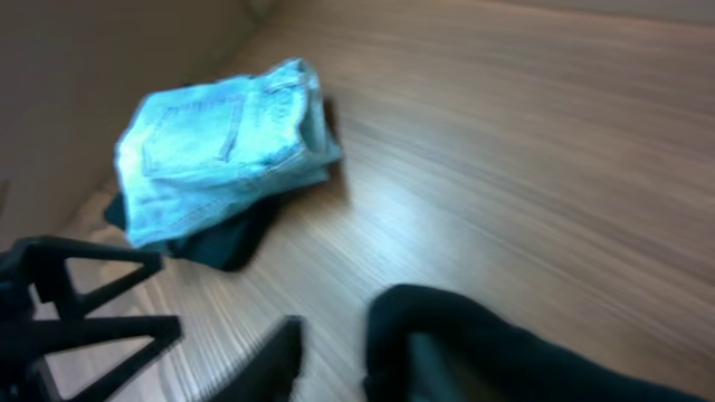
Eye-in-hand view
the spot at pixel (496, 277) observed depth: 0.31 m.
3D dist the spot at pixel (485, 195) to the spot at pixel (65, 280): 0.35 m.
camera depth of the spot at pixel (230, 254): 0.42 m.
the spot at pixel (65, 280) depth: 0.25 m.
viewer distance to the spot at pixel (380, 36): 0.54 m.
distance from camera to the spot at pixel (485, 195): 0.35 m.
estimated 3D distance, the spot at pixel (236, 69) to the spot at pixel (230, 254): 0.41 m.
